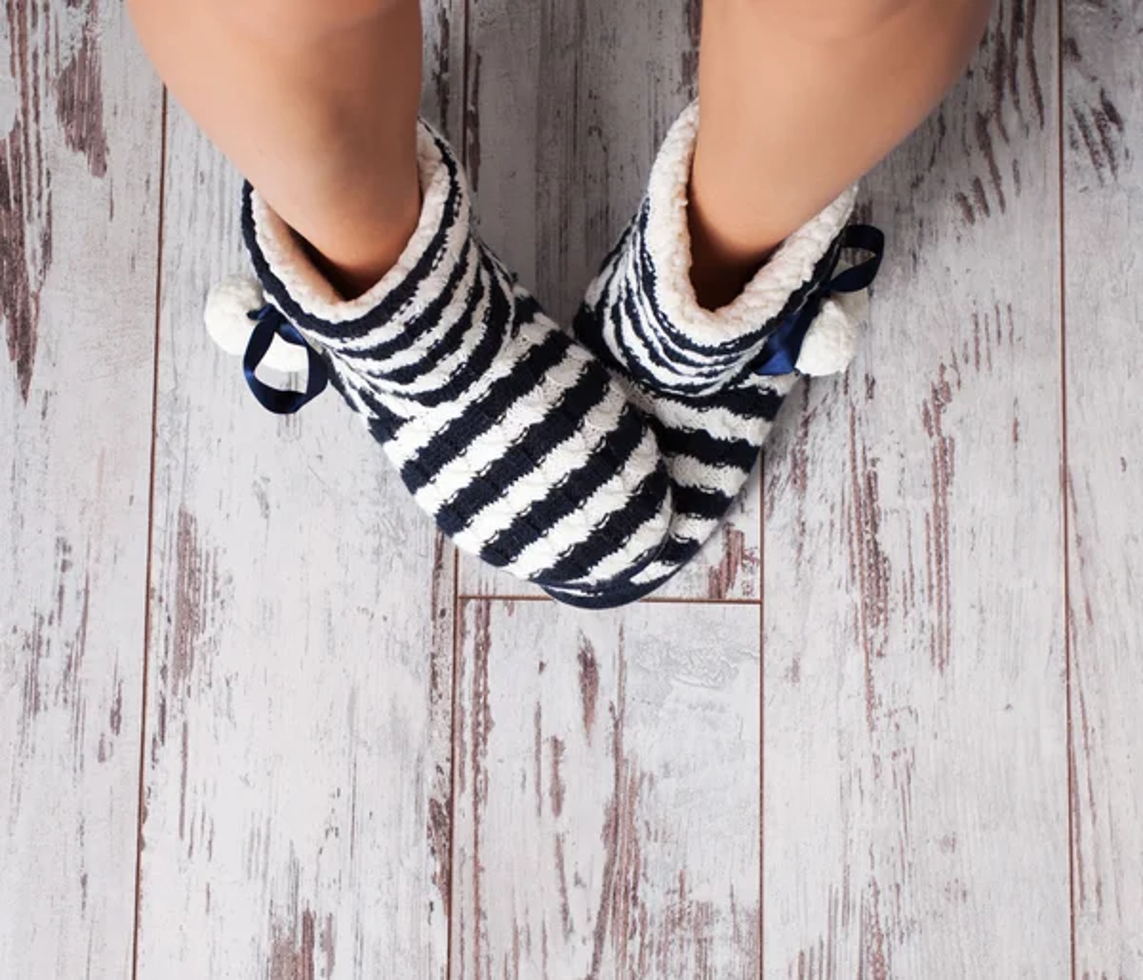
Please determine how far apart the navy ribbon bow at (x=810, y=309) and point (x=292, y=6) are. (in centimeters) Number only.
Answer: 31.5
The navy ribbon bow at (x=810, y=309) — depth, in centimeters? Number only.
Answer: 78.2
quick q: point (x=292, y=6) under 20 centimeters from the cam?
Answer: no
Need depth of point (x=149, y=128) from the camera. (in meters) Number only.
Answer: 0.871
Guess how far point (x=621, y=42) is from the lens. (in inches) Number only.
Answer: 34.2
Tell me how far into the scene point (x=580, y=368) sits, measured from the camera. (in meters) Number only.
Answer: 0.776
